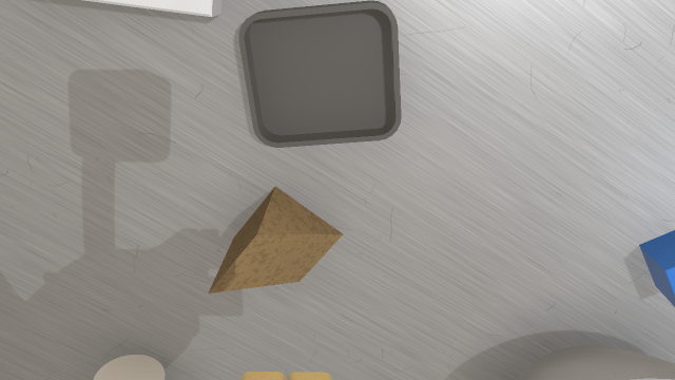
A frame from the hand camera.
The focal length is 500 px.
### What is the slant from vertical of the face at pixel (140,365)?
0°

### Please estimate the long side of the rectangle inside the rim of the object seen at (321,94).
2.8 inches

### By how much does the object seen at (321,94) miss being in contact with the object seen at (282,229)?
1.2 inches

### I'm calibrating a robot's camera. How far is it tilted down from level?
65°

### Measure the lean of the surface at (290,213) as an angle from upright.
0°

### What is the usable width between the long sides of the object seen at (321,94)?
2.5 inches

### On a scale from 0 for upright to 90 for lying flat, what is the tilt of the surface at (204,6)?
88°

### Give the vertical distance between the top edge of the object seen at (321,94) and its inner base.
0.5 inches

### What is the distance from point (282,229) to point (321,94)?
2.9 inches

